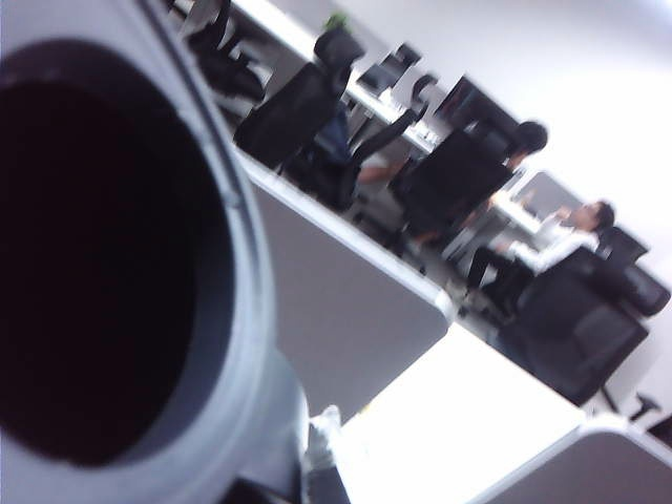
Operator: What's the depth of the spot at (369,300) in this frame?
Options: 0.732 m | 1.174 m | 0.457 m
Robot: 0.457 m
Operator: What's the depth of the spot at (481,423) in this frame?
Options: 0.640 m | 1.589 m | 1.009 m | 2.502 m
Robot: 1.009 m
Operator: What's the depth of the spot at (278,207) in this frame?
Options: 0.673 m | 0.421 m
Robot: 0.421 m
